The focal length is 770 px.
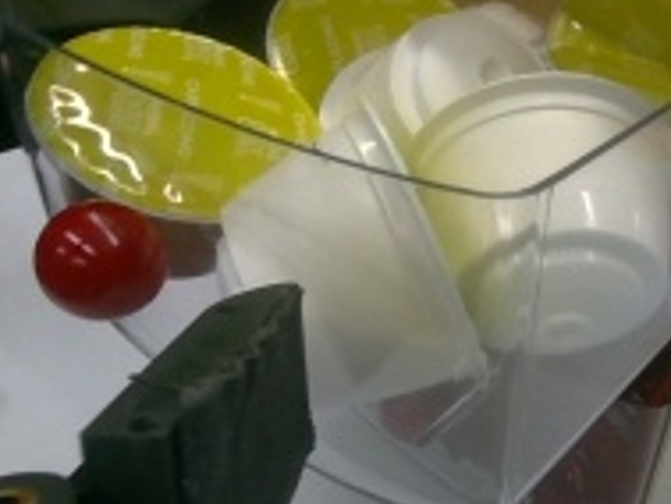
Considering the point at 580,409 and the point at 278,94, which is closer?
the point at 580,409

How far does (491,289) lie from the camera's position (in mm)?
104

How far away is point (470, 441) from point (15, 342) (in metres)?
0.25

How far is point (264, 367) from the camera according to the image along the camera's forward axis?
8.4cm

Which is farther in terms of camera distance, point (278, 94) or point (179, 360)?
point (278, 94)

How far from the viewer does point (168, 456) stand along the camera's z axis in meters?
0.07

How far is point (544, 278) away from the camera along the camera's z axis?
0.10m

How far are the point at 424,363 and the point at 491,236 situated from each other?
3.7 centimetres

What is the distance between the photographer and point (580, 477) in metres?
0.19

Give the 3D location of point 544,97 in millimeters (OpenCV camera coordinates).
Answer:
(39, -29, 141)

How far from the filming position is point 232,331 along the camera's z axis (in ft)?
0.28

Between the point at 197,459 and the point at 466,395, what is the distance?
5.6 cm

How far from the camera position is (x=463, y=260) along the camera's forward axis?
9.6cm

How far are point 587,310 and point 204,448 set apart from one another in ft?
0.21

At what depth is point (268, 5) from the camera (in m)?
0.20

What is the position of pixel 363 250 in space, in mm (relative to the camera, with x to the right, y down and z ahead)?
(4, 0, 100)

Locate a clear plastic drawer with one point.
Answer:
(527, 385)

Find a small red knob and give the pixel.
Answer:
(101, 257)

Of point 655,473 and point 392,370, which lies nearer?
point 392,370
